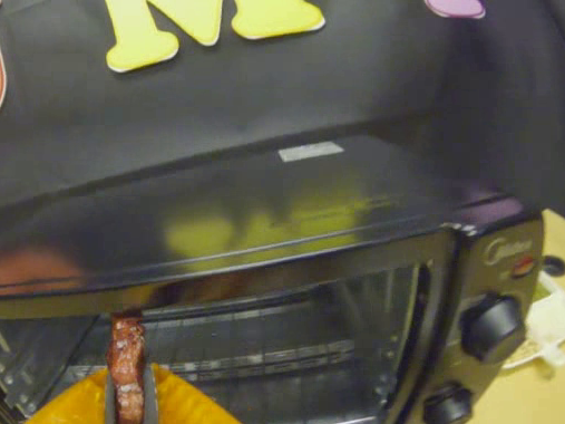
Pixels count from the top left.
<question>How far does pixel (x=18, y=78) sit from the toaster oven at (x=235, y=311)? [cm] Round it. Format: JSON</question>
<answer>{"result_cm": 53}</answer>
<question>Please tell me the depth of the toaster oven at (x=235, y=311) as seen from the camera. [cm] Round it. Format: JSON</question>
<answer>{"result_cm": 33}</answer>
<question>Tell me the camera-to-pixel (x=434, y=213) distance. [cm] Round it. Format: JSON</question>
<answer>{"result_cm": 14}</answer>
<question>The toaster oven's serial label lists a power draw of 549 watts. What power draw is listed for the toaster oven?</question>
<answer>The listed power draw is 549 watts.</answer>
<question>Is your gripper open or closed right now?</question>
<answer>My gripper looks closed around a reddish-brown strip.</answer>
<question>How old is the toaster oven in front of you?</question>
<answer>I can't tell the toaster oven's age from this photo.</answer>
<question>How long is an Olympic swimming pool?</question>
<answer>An Olympic swimming pool is 50 metres long.</answer>
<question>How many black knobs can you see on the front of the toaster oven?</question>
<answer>I can see two black knobs.</answer>
